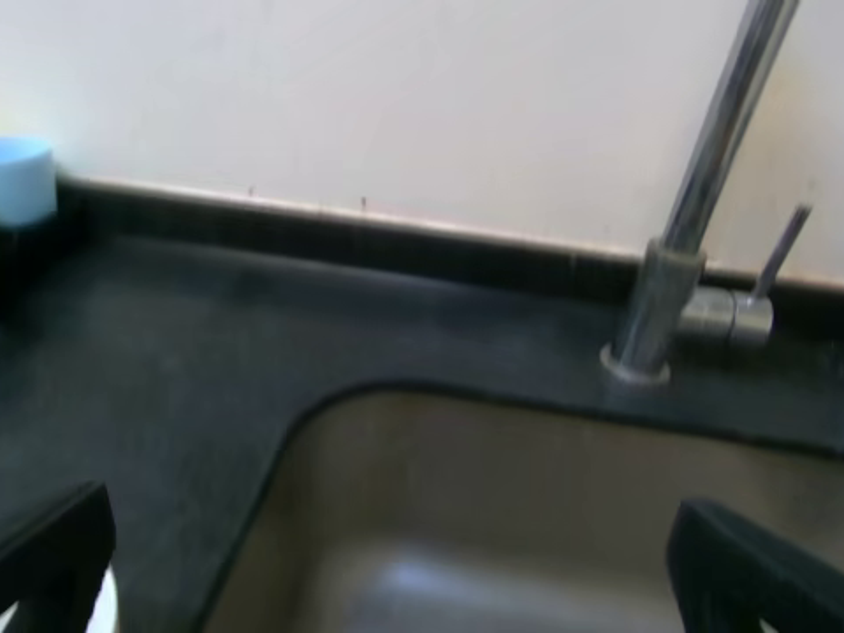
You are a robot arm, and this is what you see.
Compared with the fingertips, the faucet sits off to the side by 18 cm to the right.
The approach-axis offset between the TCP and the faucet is 26 cm.
